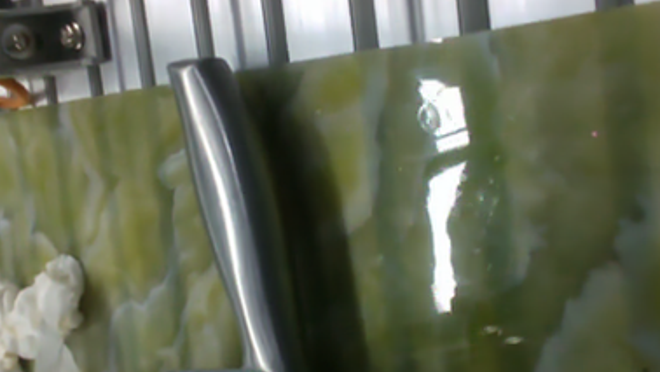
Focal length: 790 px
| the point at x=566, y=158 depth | 21 cm |
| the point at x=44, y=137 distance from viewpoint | 39 cm |
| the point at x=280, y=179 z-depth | 28 cm |
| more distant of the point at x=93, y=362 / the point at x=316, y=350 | the point at x=93, y=362 |
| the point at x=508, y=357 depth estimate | 23 cm |
